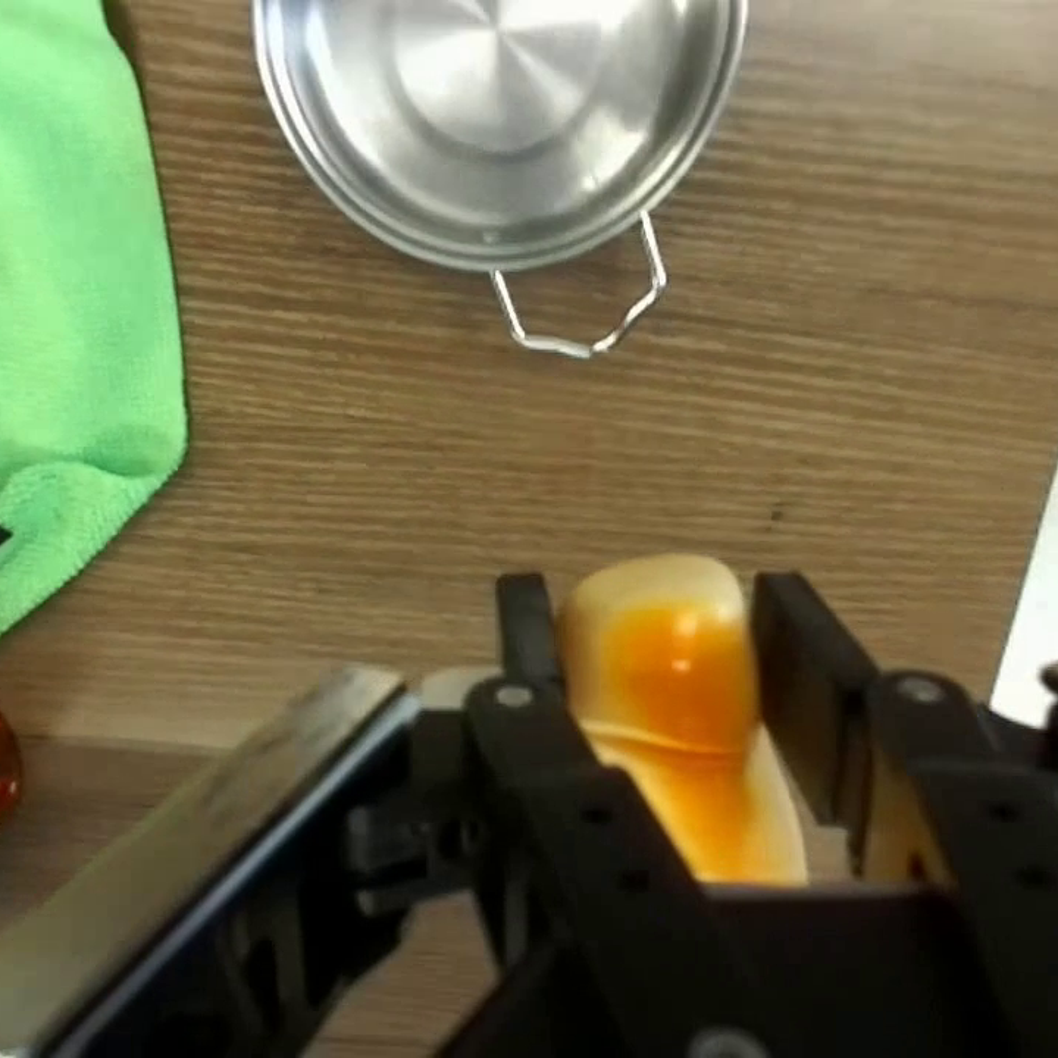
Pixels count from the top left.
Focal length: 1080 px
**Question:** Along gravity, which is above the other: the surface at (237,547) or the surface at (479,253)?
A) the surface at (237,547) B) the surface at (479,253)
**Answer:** B) the surface at (479,253)

